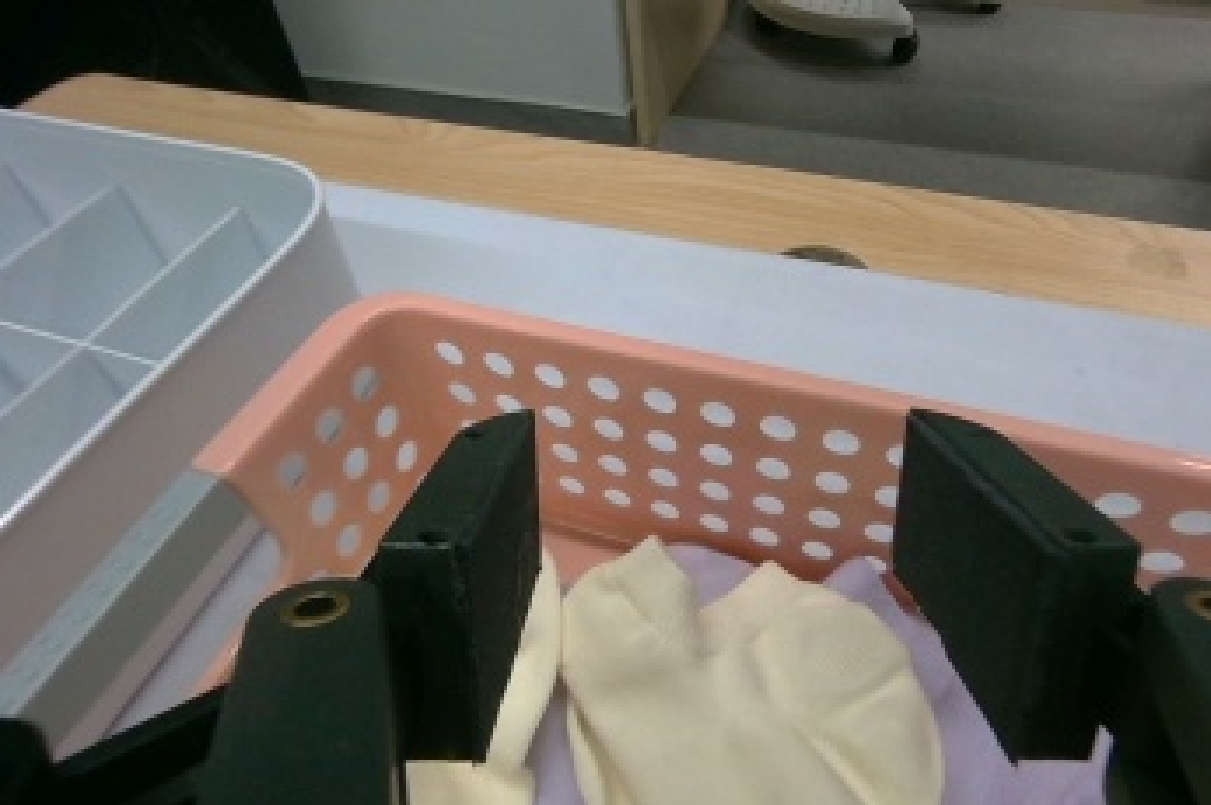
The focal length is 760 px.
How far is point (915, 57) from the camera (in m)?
1.646
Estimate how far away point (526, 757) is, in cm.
18.5
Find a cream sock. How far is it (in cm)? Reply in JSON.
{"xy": [754, 726], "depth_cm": 16.5}
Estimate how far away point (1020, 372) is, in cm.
28.0
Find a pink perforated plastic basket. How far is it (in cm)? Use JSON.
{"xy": [722, 453], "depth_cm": 19.5}
